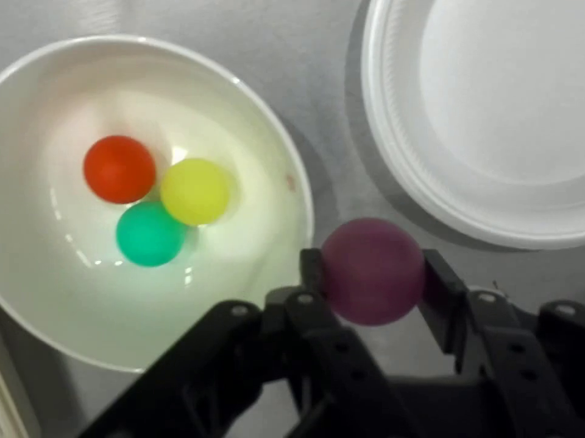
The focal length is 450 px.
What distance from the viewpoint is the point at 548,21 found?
10.34 inches

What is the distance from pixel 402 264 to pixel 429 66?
0.162 m

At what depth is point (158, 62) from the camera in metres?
0.215

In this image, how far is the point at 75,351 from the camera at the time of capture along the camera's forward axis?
0.245 metres

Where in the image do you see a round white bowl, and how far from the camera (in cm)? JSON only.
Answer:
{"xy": [14, 243], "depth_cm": 24.7}

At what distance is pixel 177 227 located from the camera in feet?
0.868

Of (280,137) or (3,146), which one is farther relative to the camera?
(3,146)

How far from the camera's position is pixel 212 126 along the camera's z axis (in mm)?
262

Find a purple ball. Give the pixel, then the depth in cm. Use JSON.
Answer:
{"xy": [373, 272], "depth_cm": 15.8}

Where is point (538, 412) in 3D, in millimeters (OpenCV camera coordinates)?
(42, 33, 77)

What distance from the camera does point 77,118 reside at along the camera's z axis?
255 millimetres

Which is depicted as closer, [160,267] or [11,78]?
[11,78]

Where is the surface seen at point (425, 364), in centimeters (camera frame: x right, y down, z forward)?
(9.9, 10.9, 33.5)

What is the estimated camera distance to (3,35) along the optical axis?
0.265 meters

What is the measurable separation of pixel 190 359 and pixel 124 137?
18.7 centimetres

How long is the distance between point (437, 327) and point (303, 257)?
50mm

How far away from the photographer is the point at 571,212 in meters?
0.289

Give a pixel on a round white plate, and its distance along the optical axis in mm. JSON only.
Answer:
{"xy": [550, 91], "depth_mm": 275}

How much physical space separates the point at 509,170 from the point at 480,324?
8.21 inches

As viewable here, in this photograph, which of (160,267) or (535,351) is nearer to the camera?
(535,351)
